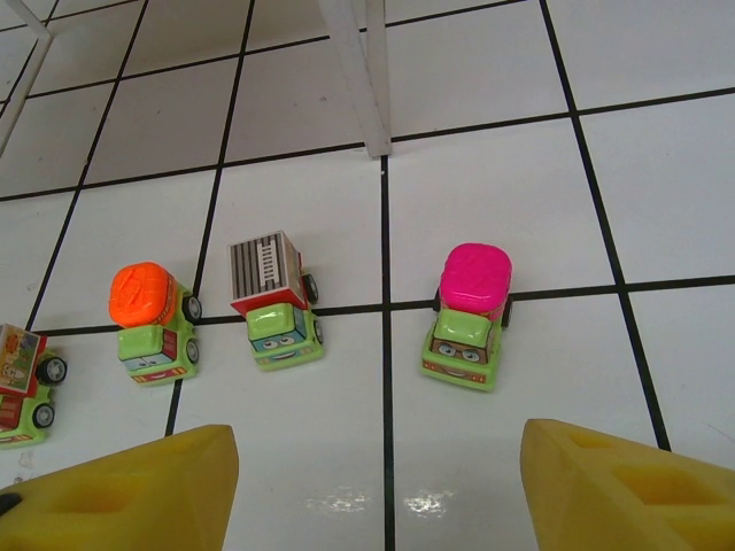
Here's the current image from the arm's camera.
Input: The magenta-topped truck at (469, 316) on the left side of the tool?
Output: no
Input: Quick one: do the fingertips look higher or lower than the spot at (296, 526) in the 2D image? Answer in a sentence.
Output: In the 2D image, the fingertips appear higher than the spot at (296, 526).
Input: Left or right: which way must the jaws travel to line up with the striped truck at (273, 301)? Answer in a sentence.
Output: To grasp the striped truck at (273, 301), the jaws have to slide left.
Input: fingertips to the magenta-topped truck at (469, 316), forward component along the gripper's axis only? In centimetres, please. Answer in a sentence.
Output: The approach depth from the fingertips to the magenta-topped truck at (469, 316) is about 7.4 centimetres.
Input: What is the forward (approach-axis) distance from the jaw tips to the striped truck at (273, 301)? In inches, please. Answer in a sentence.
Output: The forward distance from the fingertips along the gripper's pointing direction to the striped truck at (273, 301) is 3.7 inches.
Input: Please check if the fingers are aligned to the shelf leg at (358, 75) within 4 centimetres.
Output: no
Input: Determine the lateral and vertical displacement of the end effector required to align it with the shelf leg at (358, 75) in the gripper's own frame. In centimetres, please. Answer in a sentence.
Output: The in-plane displacement from the gripper axis to the shelf leg at (358, 75) amounts to 0.6 centimetres to the left and 6.5 centimetres up.
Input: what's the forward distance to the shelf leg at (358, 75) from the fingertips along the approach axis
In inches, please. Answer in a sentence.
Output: The forward offset of the shelf leg at (358, 75) from the gripper's fingertips along the approach axis is 5.8 inches.
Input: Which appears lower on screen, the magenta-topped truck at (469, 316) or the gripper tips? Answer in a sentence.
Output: The gripper tips are lower in the picture.
